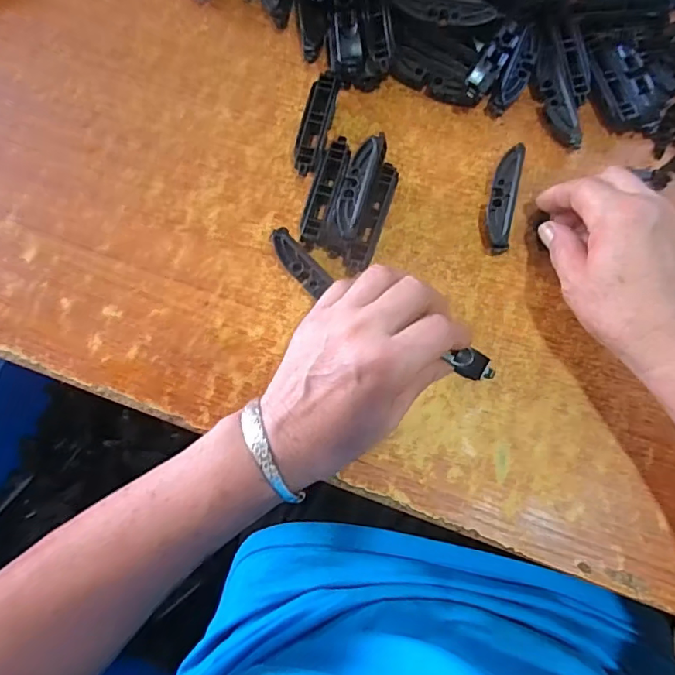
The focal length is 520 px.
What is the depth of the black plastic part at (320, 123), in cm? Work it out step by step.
Edges: (331, 71), (301, 175)
True size ~ 7.8 cm
Size in the image = sqrt((331 - 301)**2 + (175 - 71)**2) = 108 px
Depth = focal length * true size / size in the image = 520 * 7.8 / 108 = 37.6 cm
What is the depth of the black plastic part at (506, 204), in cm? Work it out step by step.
Edges: (512, 145), (493, 253)
True size ~ 7.7 cm
Size in the image = sqrt((512 - 493)**2 + (253 - 145)**2) = 110 px
Depth = focal length * true size / size in the image = 520 * 7.7 / 110 = 36.4 cm
